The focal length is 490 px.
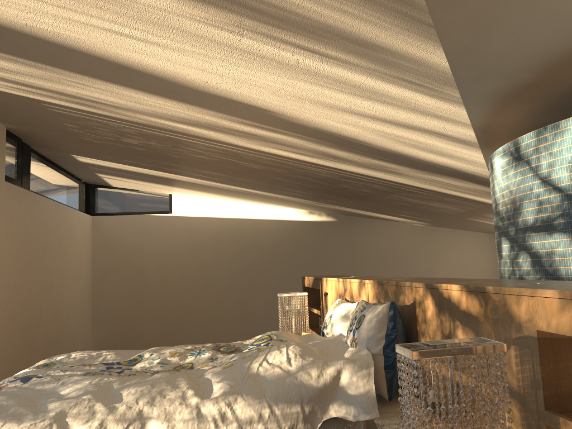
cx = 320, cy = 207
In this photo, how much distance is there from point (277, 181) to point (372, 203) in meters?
1.41

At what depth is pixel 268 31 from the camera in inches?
88.5

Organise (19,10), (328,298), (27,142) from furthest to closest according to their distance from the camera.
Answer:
(27,142) → (328,298) → (19,10)

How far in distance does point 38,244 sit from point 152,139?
1912mm

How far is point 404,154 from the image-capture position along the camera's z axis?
402cm

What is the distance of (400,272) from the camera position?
785 cm

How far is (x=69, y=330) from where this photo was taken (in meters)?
6.02

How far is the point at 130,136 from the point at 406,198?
315 centimetres

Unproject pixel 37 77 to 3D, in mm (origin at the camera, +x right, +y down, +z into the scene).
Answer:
(-1798, -822, 3140)

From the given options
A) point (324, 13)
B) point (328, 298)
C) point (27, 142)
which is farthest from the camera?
point (27, 142)

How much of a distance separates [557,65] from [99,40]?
2.31 m

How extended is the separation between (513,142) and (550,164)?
339mm

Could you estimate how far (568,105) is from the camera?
9.79 feet

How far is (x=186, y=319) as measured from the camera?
7202 mm

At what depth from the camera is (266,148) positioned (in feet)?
14.1

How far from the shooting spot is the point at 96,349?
273 inches

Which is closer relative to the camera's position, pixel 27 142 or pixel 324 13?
pixel 324 13

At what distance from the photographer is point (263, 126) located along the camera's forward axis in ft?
12.0

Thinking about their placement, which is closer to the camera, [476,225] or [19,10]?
[19,10]

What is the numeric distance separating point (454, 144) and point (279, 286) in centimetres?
451

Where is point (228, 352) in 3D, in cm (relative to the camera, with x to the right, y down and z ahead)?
(-54, 85, 288)

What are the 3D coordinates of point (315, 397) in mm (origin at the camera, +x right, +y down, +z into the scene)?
(-21, 748, 1934)
